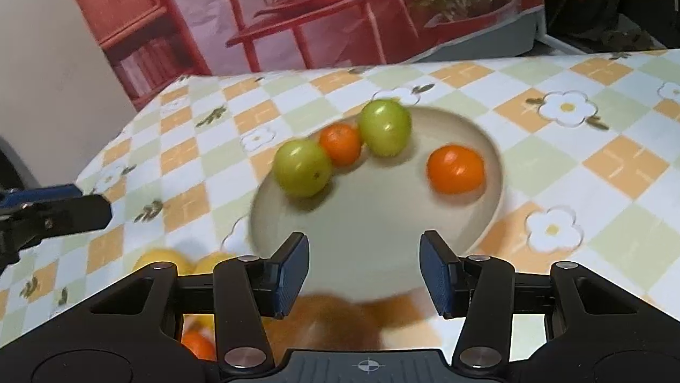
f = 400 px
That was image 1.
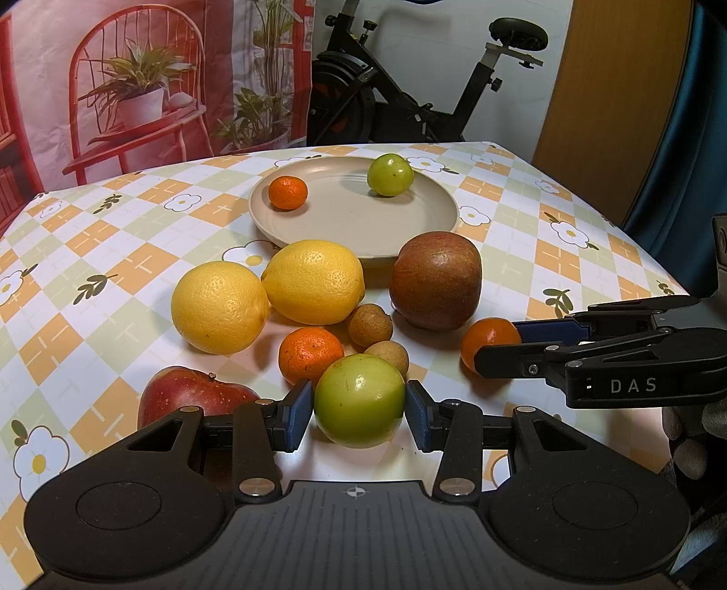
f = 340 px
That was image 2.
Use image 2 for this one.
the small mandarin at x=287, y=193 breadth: 3.9 centimeters
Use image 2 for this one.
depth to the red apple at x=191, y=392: 12.4 centimeters
